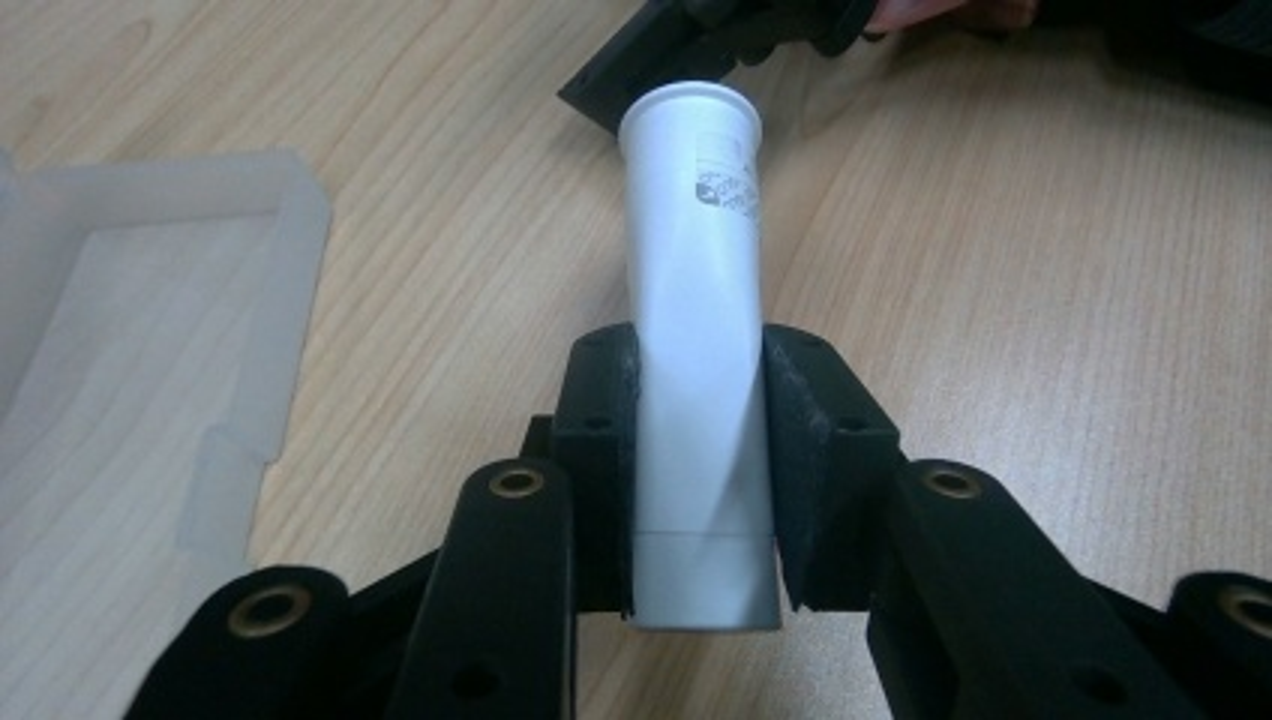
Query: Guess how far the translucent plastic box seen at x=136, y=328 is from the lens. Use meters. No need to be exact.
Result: 0.16 meters.
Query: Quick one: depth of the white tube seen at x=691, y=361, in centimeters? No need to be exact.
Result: 9 centimeters.
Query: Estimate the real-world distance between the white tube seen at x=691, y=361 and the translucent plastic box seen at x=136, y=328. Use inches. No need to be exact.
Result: 6 inches.
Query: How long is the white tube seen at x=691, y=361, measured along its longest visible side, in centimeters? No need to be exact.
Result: 8 centimeters.
